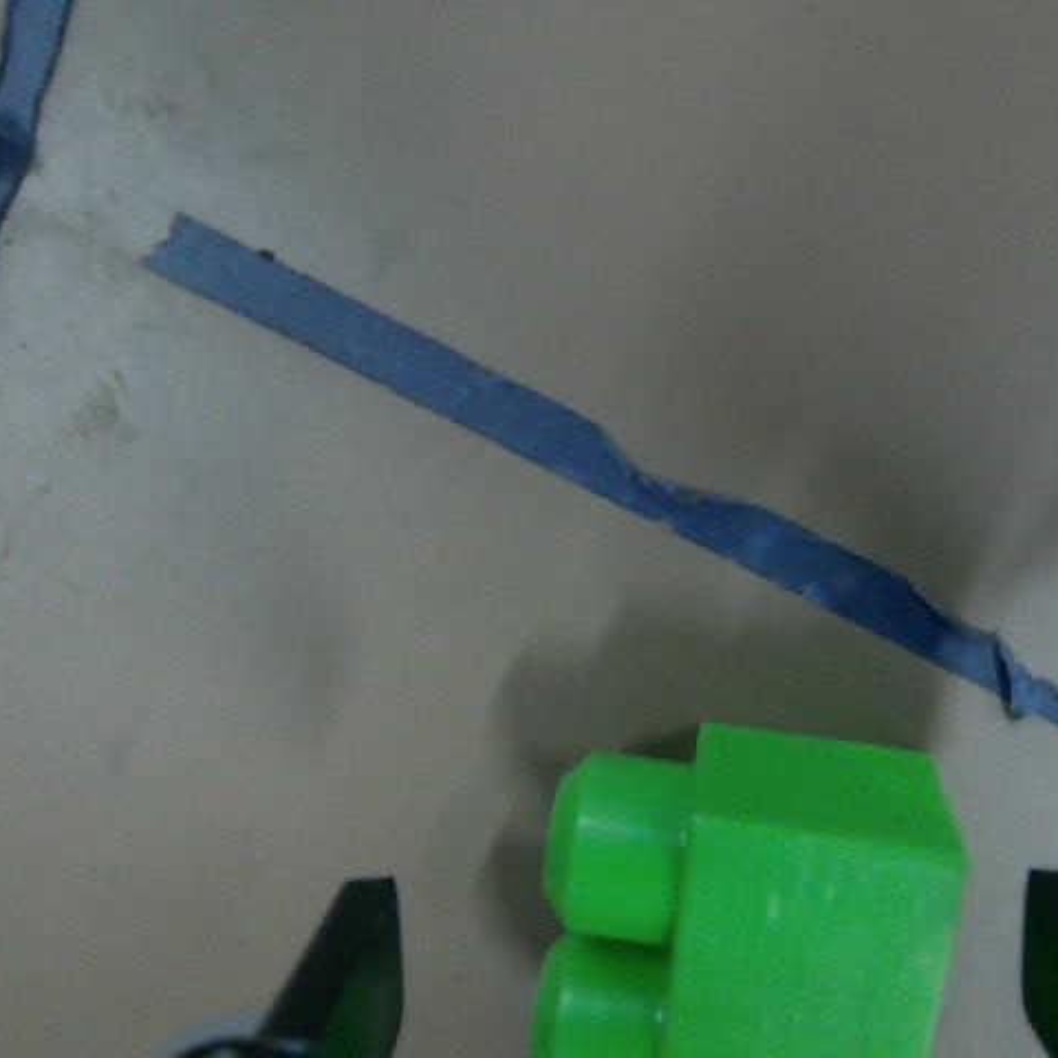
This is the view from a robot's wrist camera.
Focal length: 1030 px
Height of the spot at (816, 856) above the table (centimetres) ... 3.4
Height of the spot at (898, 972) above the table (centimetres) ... 3.5
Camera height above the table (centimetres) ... 15.5
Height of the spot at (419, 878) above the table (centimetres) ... 0.0
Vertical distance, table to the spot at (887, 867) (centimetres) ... 3.4
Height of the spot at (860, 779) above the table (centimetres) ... 1.6
